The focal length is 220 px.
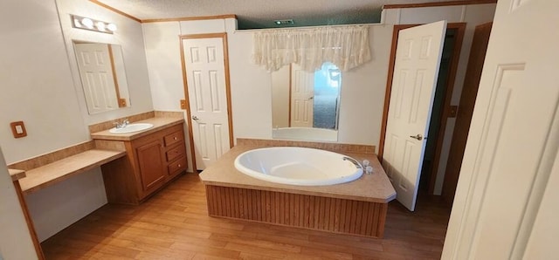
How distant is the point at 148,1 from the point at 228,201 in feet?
7.57

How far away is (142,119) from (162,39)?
1.18m

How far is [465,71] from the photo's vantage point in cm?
243

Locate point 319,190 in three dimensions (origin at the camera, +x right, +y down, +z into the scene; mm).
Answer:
(373, 569, 2055)

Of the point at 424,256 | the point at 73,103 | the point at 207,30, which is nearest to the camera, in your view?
the point at 424,256

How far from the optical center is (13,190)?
0.66m

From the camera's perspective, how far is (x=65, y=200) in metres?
2.26

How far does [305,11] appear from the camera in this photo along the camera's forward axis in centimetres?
264

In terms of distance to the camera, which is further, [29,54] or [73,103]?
[73,103]

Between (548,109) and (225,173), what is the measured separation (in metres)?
2.32

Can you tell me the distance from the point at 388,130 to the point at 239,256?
2.18 meters

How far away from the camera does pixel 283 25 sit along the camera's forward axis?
132 inches

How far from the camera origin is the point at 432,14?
238 centimetres

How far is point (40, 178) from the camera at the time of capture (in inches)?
71.9

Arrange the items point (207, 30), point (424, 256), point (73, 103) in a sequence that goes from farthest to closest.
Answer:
point (207, 30), point (73, 103), point (424, 256)

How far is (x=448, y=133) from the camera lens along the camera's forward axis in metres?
2.63

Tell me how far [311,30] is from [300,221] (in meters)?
2.19

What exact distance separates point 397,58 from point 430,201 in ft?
5.86

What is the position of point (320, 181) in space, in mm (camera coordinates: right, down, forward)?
(404, 507, 2137)

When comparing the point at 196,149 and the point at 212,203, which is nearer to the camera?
the point at 212,203

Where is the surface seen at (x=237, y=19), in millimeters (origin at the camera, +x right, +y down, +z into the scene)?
(-568, -1482, 2939)

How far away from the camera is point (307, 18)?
2949 mm

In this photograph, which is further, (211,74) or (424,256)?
(211,74)
